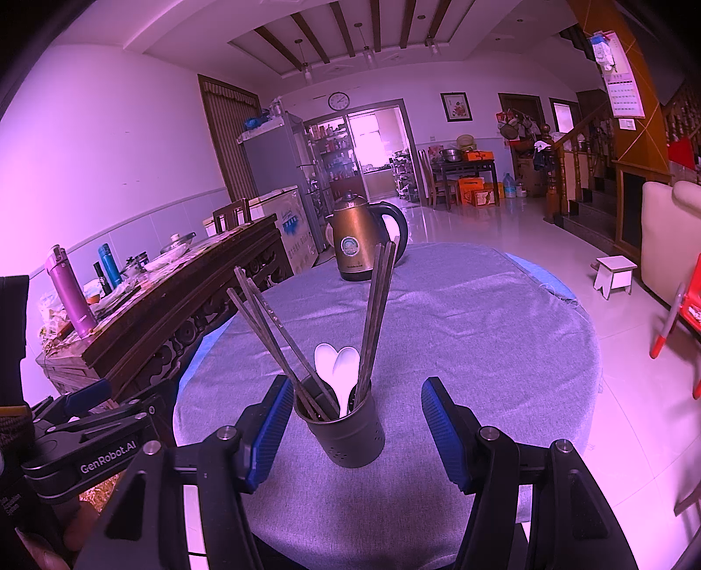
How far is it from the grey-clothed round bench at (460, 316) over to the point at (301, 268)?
81.3 inches

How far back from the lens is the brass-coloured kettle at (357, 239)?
26.1 inches

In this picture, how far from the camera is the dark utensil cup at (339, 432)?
8.7 inches

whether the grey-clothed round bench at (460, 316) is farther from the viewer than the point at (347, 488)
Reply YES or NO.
YES

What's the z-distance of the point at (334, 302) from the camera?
25.1 inches

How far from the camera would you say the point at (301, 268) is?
93.9 inches

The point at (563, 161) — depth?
76.5 inches

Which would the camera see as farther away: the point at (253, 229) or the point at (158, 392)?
the point at (253, 229)

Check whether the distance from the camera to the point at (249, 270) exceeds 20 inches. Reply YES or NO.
YES

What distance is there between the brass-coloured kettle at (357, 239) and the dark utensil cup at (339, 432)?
20.6 inches

